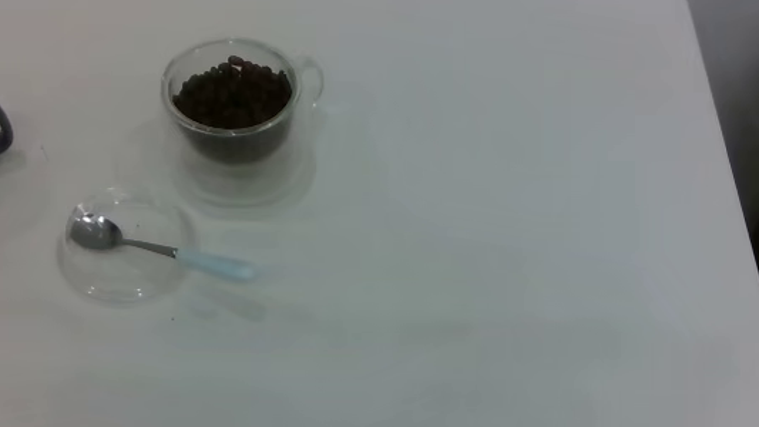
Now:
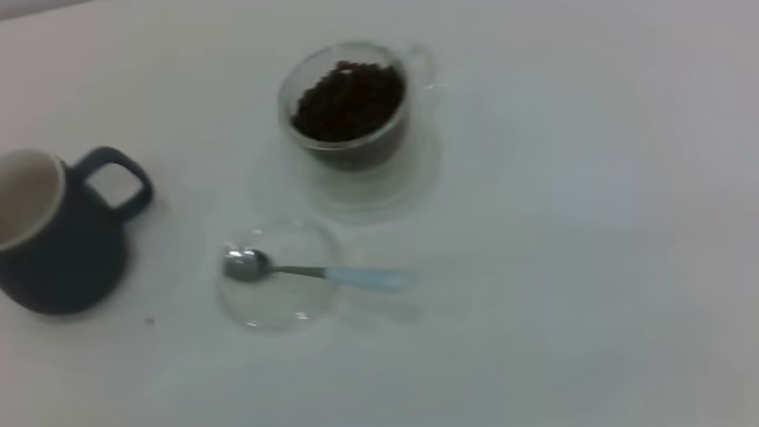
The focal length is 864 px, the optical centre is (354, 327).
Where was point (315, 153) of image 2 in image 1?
[191, 134]
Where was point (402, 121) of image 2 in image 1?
[284, 124]
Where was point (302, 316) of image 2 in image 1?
[142, 293]
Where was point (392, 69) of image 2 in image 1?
[283, 75]
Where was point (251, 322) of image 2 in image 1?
[88, 289]
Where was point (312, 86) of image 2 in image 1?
[201, 73]
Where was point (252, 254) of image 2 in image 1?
[103, 223]
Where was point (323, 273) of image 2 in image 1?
[175, 254]
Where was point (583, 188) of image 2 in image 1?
[438, 230]
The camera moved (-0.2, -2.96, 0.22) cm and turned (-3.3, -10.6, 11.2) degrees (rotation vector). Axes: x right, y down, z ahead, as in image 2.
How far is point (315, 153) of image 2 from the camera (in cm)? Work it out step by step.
Same point in image 1: (191, 134)
Lens distortion: small
Without the rotation = (191, 134) rotated by (3.3, 10.6, -11.2) degrees = (312, 106)
Shift in y = 106 − 153 = -47 px
Pixels from centre = 106 − 327 = -221 px
Depth = (focal length × move down − pixels from centre × move ahead) ÷ shift = (864 × (-2.96) − (-221) × 0.22) ÷ (-47) = (-2557.44 − (-48.62)) ÷ (-47) = -2508.82 ÷ (-47) = 53.4 cm
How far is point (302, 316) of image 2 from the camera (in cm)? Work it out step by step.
Same point in image 1: (142, 293)
Lens distortion: small
Without the rotation = (142, 293) rotated by (3.3, 10.6, -11.2) degrees = (297, 270)
Shift in y = 270 − 316 = -46 px
Pixels from centre = 270 − 327 = -57 px
Depth = (focal length × move down − pixels from centre × move ahead) ÷ shift = (864 × (-2.96) − (-57) × 0.22) ÷ (-46) = (-2557.44 − (-12.54)) ÷ (-46) = -2544.9 ÷ (-46) = 55.3 cm
